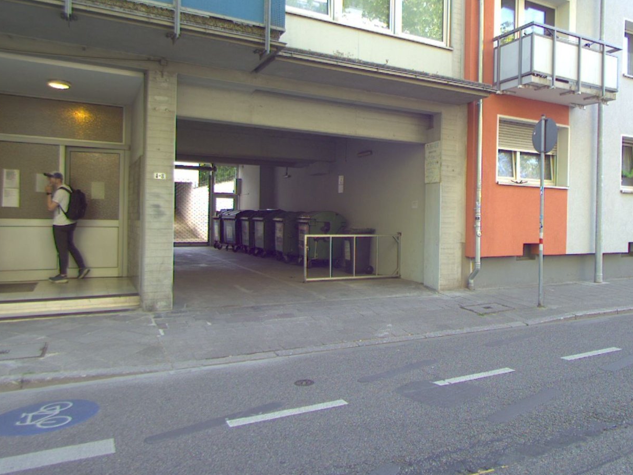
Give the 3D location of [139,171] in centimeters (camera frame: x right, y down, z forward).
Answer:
(-256, -94, 794)

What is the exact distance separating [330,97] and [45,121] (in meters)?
4.90

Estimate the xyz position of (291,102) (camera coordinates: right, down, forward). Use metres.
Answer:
(-0.42, -2.29, 9.14)

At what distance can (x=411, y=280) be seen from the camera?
1039 cm

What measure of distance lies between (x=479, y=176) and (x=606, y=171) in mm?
3972

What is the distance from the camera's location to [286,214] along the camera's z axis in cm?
1465

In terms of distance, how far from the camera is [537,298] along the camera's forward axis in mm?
8775

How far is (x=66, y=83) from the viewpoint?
8.84 meters

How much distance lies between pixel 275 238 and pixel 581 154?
28.0ft

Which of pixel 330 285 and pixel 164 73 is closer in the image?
pixel 164 73

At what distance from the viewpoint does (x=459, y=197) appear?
1002 centimetres

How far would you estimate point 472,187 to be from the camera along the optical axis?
989cm

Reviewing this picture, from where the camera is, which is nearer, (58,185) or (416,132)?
(58,185)

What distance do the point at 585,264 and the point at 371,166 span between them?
221 inches

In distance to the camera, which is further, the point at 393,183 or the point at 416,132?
the point at 393,183

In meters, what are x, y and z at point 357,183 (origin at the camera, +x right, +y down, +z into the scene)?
(1.06, -1.34, 13.28)

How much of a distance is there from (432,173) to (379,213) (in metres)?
2.41

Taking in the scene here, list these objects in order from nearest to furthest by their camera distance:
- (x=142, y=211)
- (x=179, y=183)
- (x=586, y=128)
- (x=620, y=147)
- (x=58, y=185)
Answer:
(x=142, y=211) → (x=58, y=185) → (x=586, y=128) → (x=620, y=147) → (x=179, y=183)

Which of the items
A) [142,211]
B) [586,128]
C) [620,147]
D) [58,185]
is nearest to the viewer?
[142,211]

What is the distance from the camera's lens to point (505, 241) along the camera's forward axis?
1033 cm

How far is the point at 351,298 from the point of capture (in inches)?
352

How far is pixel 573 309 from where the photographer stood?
8.06 meters

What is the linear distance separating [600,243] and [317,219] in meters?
6.94
